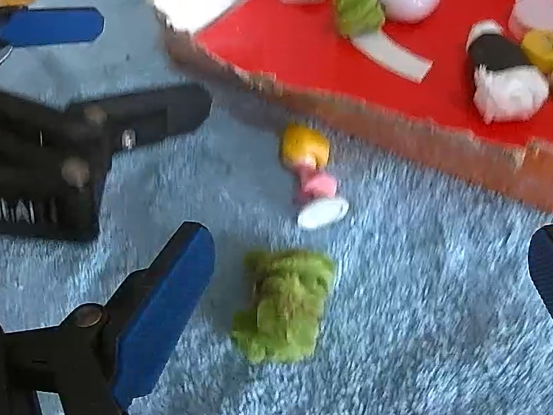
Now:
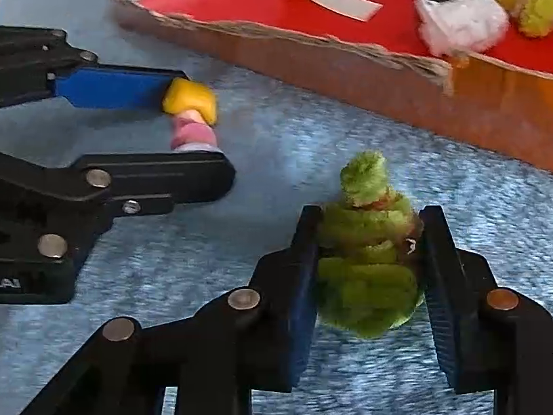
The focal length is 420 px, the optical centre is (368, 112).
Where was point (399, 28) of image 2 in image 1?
[449, 88]
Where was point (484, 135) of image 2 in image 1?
[527, 193]
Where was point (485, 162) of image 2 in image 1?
[527, 215]
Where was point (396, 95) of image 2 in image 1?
[460, 160]
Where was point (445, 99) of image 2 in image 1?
[505, 168]
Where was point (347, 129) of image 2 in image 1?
[412, 183]
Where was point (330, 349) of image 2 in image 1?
[407, 371]
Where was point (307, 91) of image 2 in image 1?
[373, 146]
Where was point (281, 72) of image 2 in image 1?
[354, 130]
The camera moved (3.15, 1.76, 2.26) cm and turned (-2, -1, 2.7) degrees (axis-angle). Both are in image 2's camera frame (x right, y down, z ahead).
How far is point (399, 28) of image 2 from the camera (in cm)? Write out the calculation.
In image 1: (449, 88)
Lens distortion: small
With the camera's turn undone = (449, 88) rotated by (2, 1, -2.7) degrees = (455, 69)
Parallax in x = 455 - 399 = 56 px
Pixels from centre = 455 - 368 = 87 px
Depth = (focal length * move right - pixels from centre * move ahead) / parallax = (420 * 3.15 - 87 * 2.26) / 56 = (1323 - 196.62) / 56 = 1126.38 / 56 = 20.1 cm
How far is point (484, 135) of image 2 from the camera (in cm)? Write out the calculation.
In image 1: (527, 193)
Lens distortion: too large to triangulate
Depth by eye: about 14.0 cm
